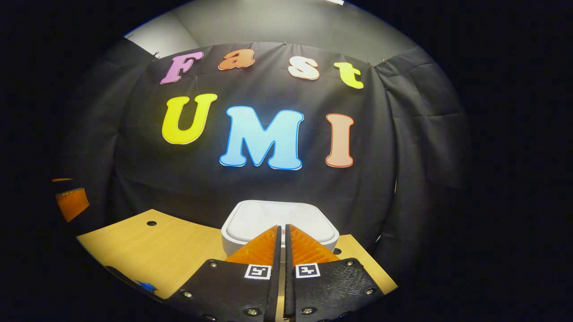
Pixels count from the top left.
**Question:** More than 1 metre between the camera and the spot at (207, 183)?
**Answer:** no

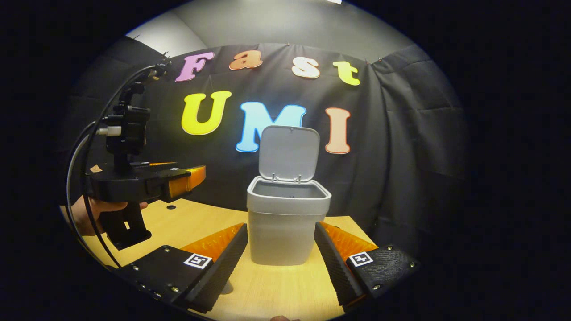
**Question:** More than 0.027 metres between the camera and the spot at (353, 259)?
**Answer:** yes

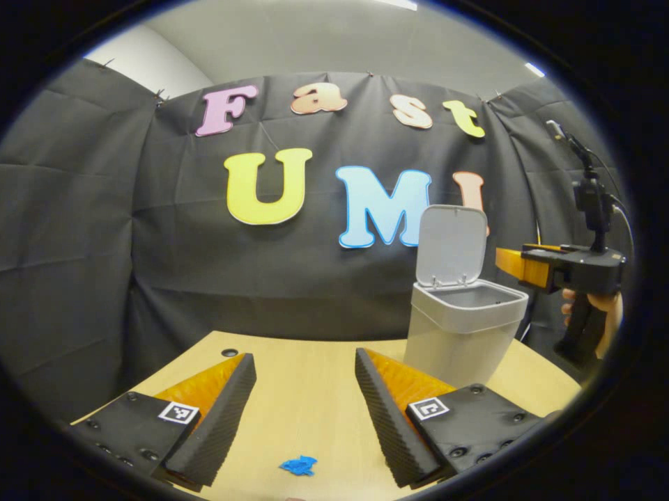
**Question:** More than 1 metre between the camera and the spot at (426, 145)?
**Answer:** no

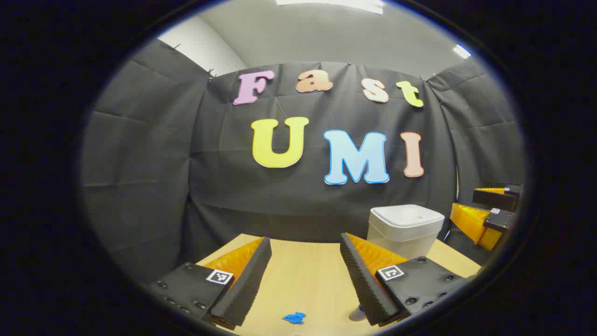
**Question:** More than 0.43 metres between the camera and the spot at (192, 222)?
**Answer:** yes

